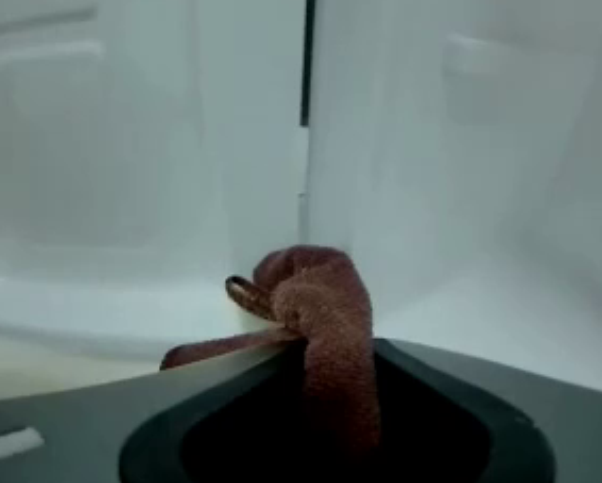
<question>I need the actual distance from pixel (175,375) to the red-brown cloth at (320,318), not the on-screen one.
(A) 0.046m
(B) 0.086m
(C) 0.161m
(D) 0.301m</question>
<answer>A</answer>
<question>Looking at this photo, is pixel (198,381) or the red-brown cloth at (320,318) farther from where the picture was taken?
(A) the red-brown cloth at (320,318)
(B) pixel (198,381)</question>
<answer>A</answer>
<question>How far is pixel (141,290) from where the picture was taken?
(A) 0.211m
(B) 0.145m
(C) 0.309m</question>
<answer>A</answer>
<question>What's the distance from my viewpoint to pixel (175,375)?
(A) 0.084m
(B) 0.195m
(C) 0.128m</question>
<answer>A</answer>
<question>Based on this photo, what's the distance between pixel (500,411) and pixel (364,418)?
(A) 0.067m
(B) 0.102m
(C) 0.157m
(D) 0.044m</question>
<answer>D</answer>
